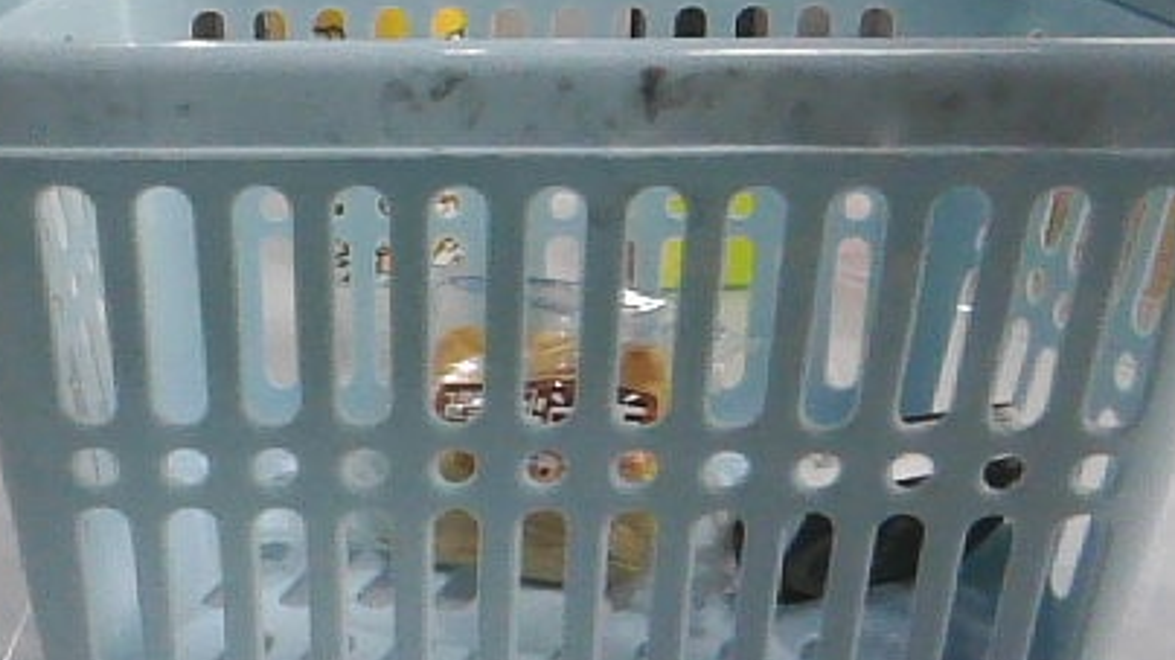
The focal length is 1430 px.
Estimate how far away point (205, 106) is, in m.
0.25
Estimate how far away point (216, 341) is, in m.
0.29
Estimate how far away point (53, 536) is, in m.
0.32
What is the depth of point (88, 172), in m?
0.27
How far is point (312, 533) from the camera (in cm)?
31.1
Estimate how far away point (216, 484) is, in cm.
30.5
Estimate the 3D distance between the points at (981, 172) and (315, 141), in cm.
12.6
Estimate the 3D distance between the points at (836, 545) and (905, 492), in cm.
1.9
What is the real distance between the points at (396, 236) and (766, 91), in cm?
7.6
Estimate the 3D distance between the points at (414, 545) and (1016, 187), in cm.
14.1
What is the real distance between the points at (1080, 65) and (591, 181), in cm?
8.6
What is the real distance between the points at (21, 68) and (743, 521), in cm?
17.2
